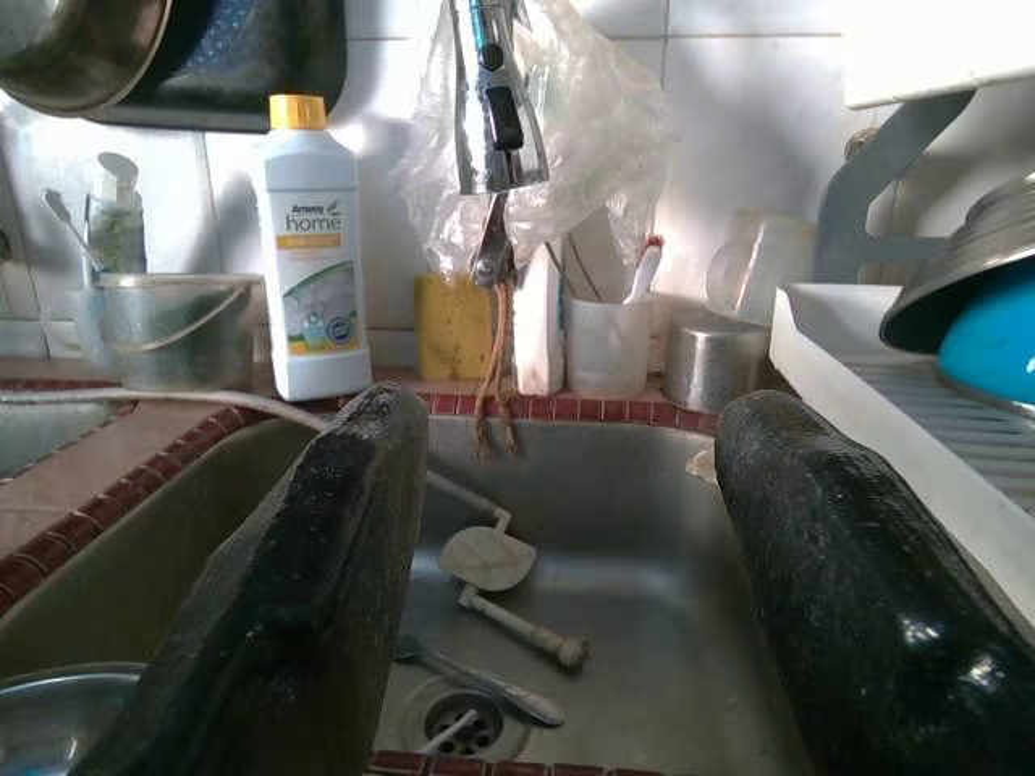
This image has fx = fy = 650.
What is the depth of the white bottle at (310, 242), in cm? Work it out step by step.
Physical size ~ 23.0 cm
Edges: (300, 96), (322, 398)
Size in pixels = sqrt((322 - 300)**2 + (398 - 96)**2) = 303 px
Distance from the camera = focal length * physical size / size in pixels = 650 * 23.0 / 303 = 49.3 cm
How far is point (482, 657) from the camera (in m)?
0.48
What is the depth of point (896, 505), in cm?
6.5
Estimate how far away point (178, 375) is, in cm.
50.3
